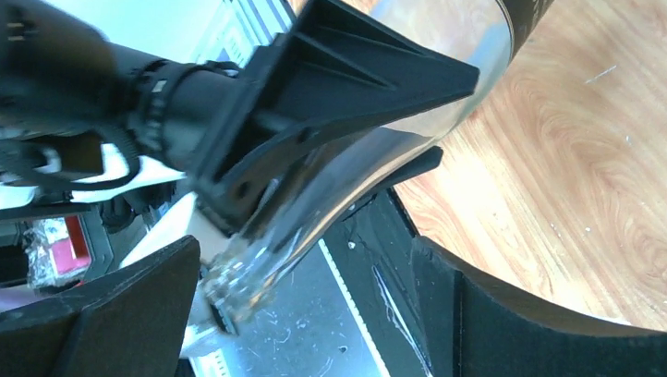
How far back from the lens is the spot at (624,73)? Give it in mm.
309
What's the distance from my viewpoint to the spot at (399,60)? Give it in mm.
171
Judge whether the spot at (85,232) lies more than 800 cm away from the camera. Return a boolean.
False
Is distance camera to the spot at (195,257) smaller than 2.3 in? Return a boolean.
False
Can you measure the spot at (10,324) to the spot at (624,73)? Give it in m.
0.385
